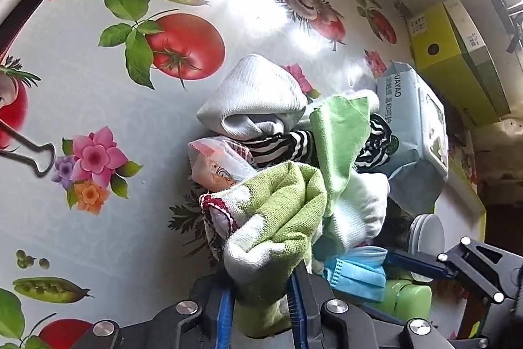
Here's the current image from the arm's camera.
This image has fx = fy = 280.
To drag a selection box from the center of the white sock near (258, 99) to the center of the blue face mask near (357, 274) in top-origin pixel coordinates, would the y displacement be negative or positive? Format: JSON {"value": "positive"}
Should I advise someone starting from the white sock near (258, 99) to search to the left in the image for the blue face mask near (357, 274)? Format: JSON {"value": "no"}
Would the claim 'the white sock near (258, 99) sits to the left of the blue face mask near (357, 274) from the camera's view' be a mistake? Format: JSON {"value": "no"}
After mirroring the image top-to-bottom, which would appear higher, the blue face mask near (357, 274) or the white sock near (258, 99)? Format: JSON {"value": "the blue face mask"}
